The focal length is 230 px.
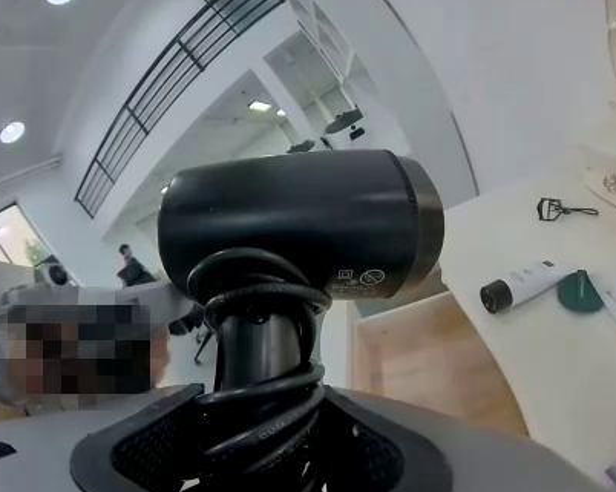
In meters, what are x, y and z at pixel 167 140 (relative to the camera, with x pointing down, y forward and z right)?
(-1.848, 3.258, -2.230)

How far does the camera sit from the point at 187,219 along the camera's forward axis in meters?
0.095

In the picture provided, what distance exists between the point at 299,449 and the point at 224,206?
0.355 ft

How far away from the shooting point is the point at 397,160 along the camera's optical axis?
11.5cm

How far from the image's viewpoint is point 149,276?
1.760 m

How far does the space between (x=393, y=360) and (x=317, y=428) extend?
0.366 m

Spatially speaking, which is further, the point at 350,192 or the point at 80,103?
the point at 80,103

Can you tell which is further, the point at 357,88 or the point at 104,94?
the point at 104,94

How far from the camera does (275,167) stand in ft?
0.342

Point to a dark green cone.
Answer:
(581, 291)

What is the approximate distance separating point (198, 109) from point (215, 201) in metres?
3.957

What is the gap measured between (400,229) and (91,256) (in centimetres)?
600.0

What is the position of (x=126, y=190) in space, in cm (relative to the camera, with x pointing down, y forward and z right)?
(-121.1, 364.8, -349.4)

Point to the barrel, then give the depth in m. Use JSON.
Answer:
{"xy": [299, 230], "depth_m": 0.097}

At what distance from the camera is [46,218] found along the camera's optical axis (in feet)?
9.866

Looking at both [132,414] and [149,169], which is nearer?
[132,414]

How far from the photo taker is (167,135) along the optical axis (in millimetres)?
3231

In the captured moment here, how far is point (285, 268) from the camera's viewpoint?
95 millimetres

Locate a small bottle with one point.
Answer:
(518, 288)

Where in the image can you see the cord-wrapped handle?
(250, 393)

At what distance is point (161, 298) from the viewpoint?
0.114 meters
